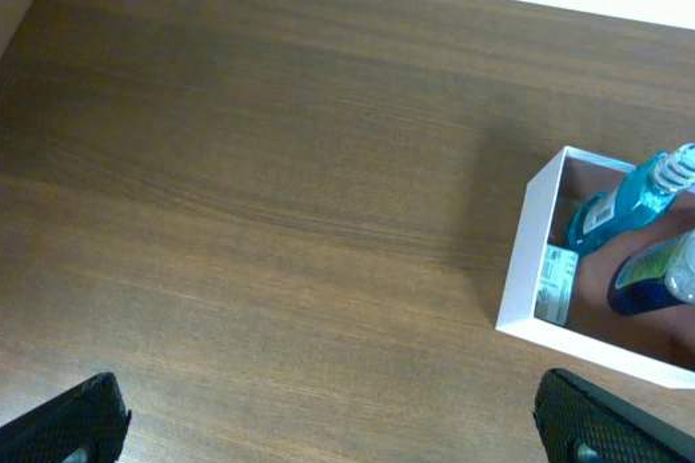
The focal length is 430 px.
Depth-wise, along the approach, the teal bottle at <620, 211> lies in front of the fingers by 12.3 in.
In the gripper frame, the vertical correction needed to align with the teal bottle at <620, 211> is 3.3 in down.
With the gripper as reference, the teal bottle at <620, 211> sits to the right.
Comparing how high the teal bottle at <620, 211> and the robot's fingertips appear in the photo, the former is higher.
